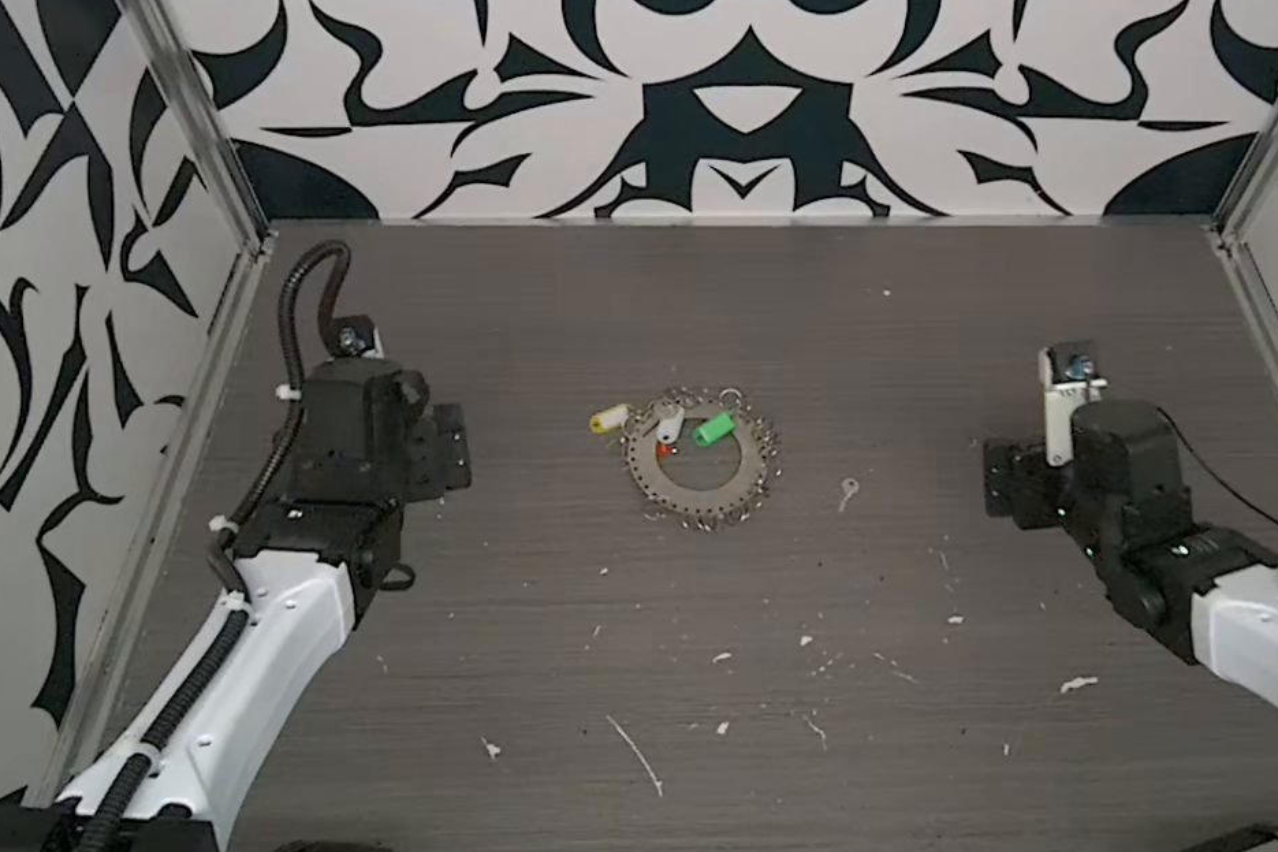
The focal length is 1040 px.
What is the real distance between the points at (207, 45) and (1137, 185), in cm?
105.7
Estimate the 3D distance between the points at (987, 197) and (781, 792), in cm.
73.1
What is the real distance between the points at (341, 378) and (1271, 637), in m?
0.56
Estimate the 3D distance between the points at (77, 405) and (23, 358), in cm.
8.6
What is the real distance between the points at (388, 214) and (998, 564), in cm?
80.5
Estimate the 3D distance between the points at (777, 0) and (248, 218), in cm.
67.2
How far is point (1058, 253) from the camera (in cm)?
127.2
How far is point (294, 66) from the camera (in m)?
1.10
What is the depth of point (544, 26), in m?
1.07
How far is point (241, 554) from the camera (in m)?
0.58
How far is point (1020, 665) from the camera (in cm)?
89.5
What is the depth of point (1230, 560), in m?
0.63
